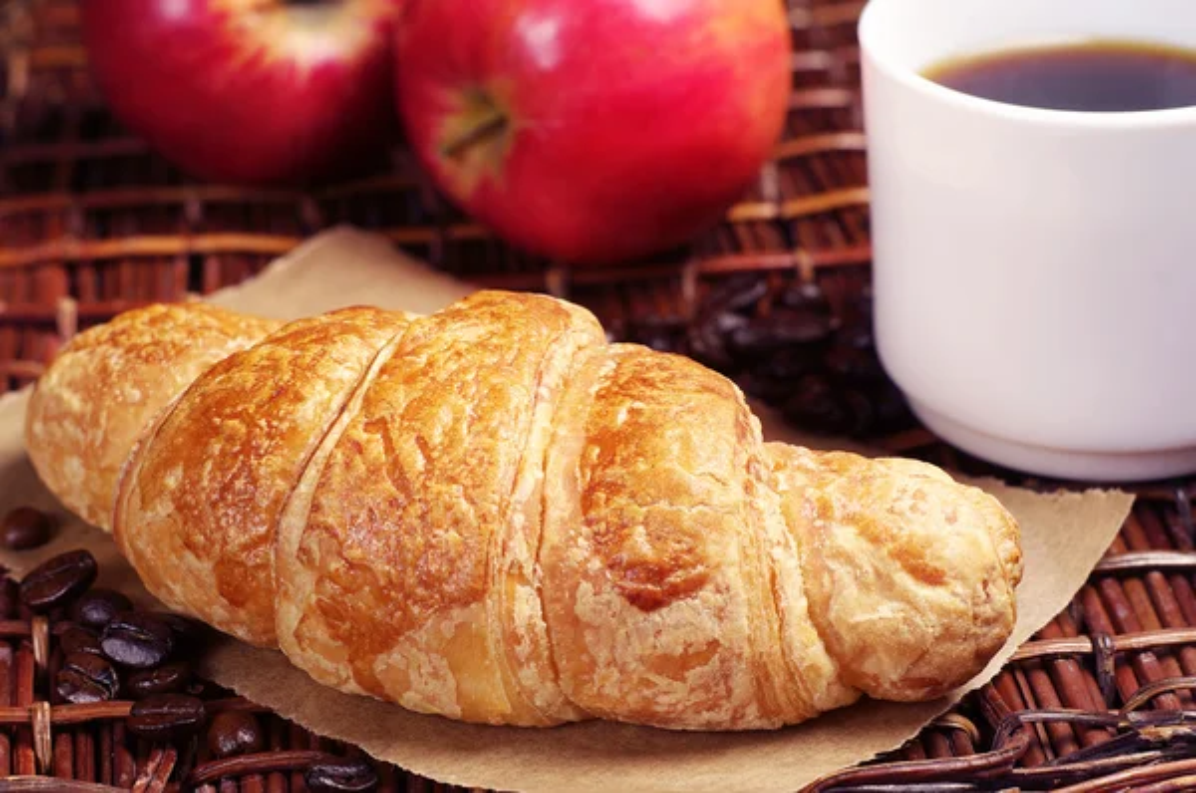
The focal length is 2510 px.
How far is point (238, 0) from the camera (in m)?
0.482
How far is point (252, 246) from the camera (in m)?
0.486
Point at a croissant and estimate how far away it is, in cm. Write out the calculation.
Location: (513, 515)
Edges: (26, 419), (1007, 618)
Apparent span = √((1007 - 26)² + (618 - 419)²) = 1001 px
Actual span ≈ 13.8 cm
Distance from the camera = focal length · actual span / apparent span = 2510 · 13.8 / 1001 = 34.6 cm
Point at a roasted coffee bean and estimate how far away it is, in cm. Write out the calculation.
Location: (58, 580)
Edges: (22, 600), (94, 558)
Apparent span = √((94 - 22)² + (600 - 558)²) = 83 px
Actual span ≈ 1.3 cm
Distance from the camera = focal length · actual span / apparent span = 2510 · 1.3 / 83 = 39.3 cm
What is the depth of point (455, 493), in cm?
34.4
